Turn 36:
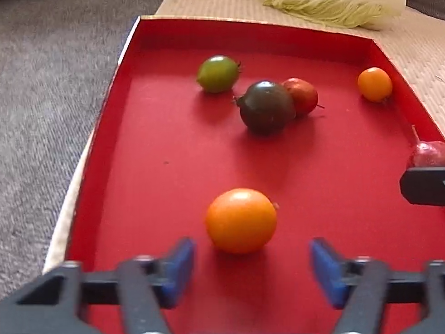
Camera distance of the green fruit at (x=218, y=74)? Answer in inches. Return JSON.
{"result_in": 10.0}
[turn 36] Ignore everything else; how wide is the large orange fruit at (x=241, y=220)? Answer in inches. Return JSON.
{"result_in": 1.4}
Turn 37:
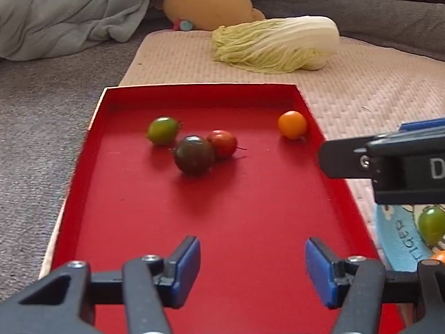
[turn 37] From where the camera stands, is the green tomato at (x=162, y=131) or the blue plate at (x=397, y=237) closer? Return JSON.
{"result": "blue plate"}
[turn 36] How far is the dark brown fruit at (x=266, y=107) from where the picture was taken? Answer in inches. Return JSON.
{"result_in": 8.9}
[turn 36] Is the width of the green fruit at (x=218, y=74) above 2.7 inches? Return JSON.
{"result": false}
